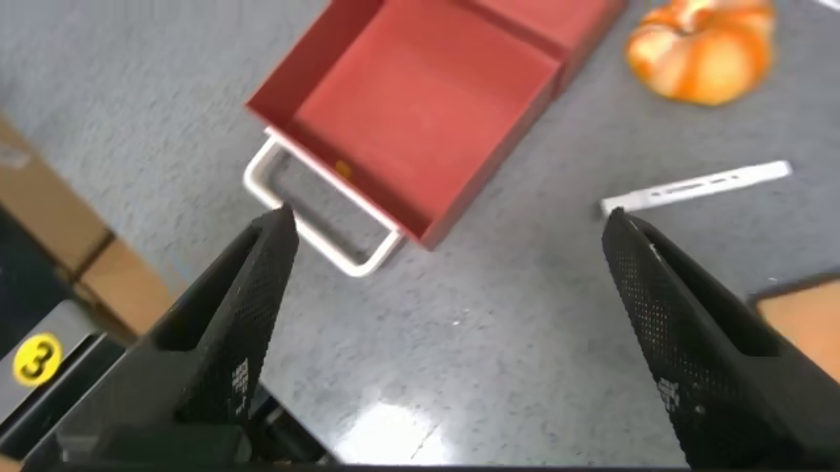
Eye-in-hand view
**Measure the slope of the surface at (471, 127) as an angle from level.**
~5°

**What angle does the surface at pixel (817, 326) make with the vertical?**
~89°

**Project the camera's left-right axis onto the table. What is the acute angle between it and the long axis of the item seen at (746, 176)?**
~11°

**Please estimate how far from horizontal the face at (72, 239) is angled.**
~13°

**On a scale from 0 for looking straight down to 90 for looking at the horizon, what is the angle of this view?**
~16°

